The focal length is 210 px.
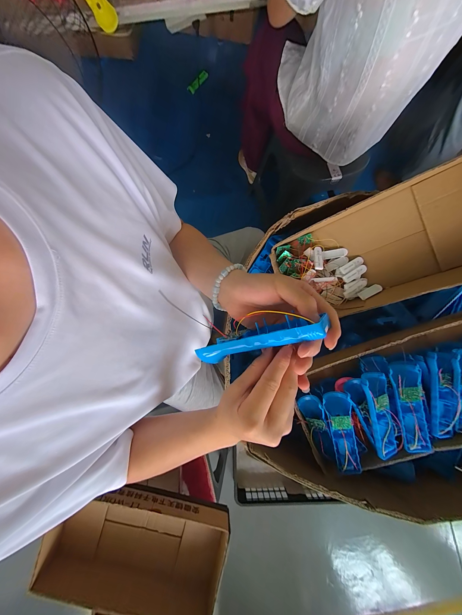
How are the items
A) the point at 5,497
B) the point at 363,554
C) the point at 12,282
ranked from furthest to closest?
1. the point at 363,554
2. the point at 5,497
3. the point at 12,282

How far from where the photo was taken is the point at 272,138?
0.896m

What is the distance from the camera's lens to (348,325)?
563 mm

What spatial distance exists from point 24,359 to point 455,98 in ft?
5.360

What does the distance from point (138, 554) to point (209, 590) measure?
0.210m

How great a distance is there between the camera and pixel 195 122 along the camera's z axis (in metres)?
1.389

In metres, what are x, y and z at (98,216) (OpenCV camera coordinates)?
(-0.120, -0.083, 0.186)

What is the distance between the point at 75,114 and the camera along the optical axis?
16.7cm

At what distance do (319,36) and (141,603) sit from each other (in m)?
1.410

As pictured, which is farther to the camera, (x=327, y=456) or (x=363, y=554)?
(x=363, y=554)

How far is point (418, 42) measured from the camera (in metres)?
0.432

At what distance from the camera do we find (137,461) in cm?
31.5

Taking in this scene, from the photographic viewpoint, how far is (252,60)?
75.1cm

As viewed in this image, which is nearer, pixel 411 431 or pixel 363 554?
pixel 411 431

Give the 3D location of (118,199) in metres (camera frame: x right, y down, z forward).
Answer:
(-0.114, -0.111, 0.208)

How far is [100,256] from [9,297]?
7.2 cm

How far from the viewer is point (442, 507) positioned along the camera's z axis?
44.9 cm

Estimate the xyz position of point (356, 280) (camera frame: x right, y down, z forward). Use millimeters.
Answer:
(313, -71, 539)

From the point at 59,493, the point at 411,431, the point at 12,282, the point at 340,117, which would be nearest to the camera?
the point at 12,282

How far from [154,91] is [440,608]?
358.1 cm

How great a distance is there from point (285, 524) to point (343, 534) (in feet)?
1.250

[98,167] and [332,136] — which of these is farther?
[332,136]

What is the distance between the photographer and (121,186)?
0.211 metres
